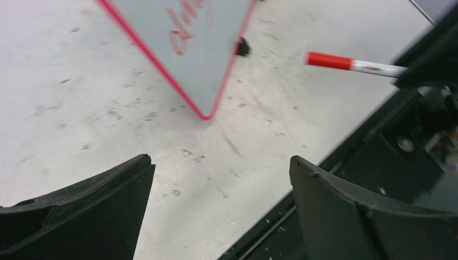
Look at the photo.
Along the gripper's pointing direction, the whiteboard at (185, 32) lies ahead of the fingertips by 0.17 m.
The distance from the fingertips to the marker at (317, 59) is 0.13 m.
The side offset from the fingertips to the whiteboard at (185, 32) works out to 0.05 m left.
